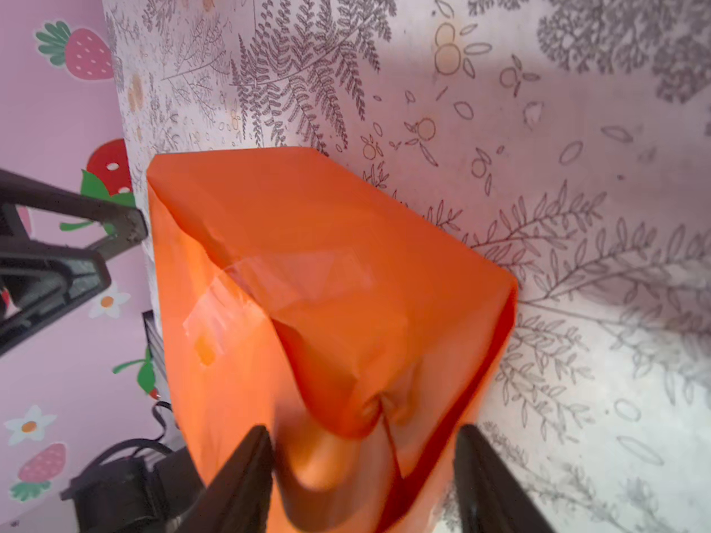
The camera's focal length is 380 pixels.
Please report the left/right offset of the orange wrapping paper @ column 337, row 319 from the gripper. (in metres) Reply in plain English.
My estimate is 0.007 m left.

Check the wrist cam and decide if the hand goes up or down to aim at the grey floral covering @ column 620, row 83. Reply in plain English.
Go up.

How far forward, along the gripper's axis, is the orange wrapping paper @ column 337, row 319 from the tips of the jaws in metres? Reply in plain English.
The orange wrapping paper @ column 337, row 319 is 0.012 m ahead.

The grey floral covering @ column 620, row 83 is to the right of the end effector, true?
Yep

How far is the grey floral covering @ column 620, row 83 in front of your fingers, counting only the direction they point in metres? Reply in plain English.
It's 0.044 m.

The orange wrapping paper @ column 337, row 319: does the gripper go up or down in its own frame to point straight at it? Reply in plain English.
It's up.

